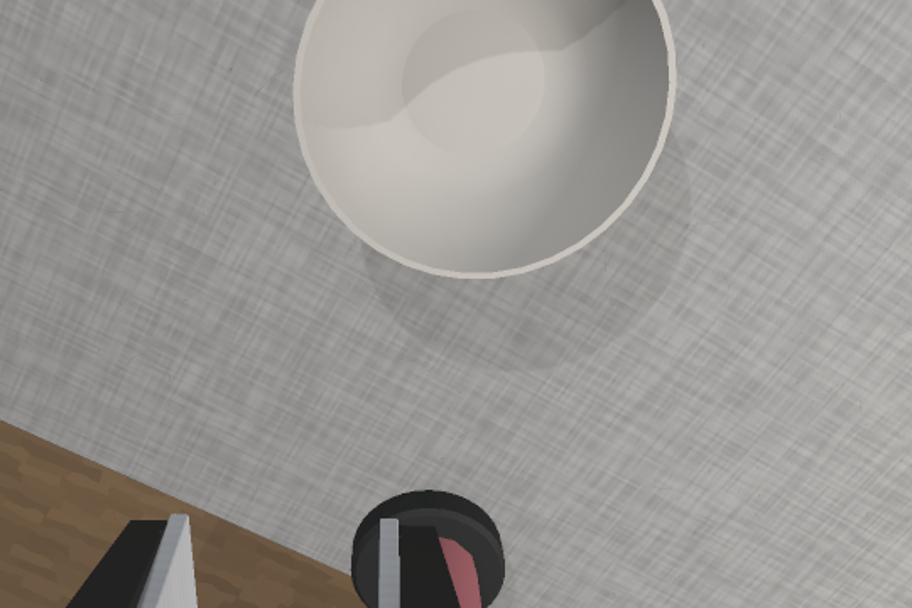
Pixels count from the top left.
### Is the tool tip closer to point [93, 326] or the bowl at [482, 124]? Return JSON.
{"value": "bowl"}

### the 3d offset from hand to point [39, 58] in hand frame
[inches] Return JSON. Use signs: + is right and down and forward.
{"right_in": -6.0, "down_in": -0.3, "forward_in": 12.9}

### Sideways move to line up with point [571, 338], please. [inches] Return JSON. Count right as positive.
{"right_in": 4.3}

### How far in front of the tool tip does point [571, 338] sit along the tool axis, ignoring sideways offset in inches? Return JSON.
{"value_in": 12.8}

